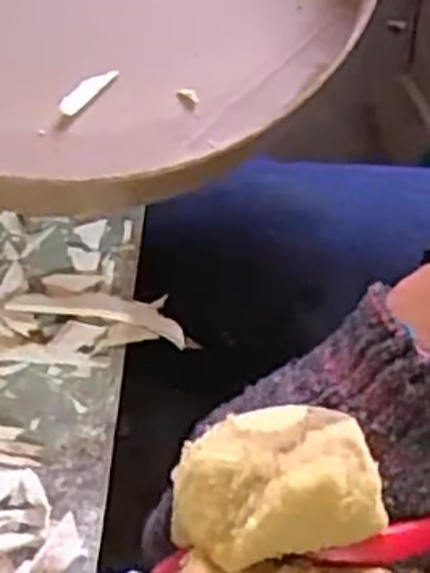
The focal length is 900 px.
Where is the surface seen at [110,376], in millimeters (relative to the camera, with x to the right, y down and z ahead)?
(-43, 36, 372)

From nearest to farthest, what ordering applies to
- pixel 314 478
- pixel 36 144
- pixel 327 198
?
pixel 314 478, pixel 36 144, pixel 327 198

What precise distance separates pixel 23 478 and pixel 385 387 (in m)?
0.148

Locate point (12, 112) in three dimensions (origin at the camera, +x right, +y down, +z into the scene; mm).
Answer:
(-88, -76, 383)

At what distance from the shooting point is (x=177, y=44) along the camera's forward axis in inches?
16.17

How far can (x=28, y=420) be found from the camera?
14.35 inches

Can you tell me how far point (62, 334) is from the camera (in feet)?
1.201

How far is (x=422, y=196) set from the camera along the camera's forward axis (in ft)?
1.486

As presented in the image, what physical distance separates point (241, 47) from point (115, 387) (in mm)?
167

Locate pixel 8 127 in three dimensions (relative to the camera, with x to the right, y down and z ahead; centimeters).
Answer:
(-9.0, -6.9, 38.2)

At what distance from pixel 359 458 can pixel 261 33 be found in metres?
0.231

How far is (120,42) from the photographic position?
0.406 m

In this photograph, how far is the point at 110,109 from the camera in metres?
0.395

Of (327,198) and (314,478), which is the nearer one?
(314,478)

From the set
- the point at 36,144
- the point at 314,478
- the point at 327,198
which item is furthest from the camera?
the point at 327,198

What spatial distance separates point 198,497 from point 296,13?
24.9 centimetres

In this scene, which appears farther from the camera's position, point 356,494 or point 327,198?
point 327,198

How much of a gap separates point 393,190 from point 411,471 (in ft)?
0.691

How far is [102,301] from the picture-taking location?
372 mm

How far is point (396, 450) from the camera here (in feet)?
0.920

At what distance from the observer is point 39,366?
14.51 inches

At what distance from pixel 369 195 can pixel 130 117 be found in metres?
0.134
